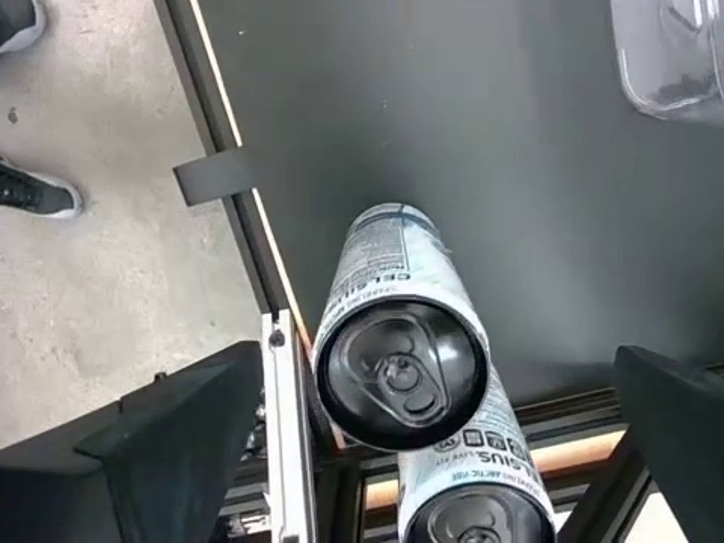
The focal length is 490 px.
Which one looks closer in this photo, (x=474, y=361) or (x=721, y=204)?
(x=474, y=361)

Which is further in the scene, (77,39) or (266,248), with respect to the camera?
(77,39)

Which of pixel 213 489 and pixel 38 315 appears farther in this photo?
pixel 38 315

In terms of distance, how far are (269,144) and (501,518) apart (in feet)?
0.753

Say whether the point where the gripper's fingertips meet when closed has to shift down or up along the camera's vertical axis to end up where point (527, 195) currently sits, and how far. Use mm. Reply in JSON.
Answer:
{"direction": "up", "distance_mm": 65}

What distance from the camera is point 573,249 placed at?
0.974ft

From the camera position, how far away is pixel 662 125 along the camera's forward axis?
0.899ft

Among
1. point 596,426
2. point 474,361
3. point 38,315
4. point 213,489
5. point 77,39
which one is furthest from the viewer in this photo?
point 38,315

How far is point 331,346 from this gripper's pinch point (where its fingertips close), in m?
0.059

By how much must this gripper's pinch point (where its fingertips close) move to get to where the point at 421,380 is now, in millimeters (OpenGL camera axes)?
(3, -17, -54)

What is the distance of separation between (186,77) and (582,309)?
0.280 meters

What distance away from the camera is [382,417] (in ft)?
0.542

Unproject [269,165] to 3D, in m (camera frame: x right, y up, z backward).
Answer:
(-0.055, 0.064, -0.297)

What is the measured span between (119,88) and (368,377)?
3.844ft

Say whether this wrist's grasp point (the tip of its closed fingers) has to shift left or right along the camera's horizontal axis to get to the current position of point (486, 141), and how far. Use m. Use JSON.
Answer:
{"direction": "right", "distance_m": 0.056}

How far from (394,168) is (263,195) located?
0.267 feet

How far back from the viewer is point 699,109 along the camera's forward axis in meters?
0.269

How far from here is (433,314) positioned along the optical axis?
0.158m

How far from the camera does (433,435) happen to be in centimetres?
16.3

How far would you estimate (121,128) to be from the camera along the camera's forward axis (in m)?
1.128

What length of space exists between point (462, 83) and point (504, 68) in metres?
0.025

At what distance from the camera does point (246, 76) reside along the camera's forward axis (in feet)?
0.932

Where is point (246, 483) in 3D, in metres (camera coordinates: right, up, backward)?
(-0.079, -0.147, -0.341)

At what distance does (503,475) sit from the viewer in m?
0.173

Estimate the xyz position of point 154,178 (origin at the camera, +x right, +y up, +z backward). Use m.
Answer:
(-0.474, 0.213, -1.151)

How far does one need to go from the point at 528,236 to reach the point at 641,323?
0.097 m

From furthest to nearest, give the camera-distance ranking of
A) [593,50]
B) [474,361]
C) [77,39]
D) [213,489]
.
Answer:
[77,39] > [593,50] > [474,361] > [213,489]
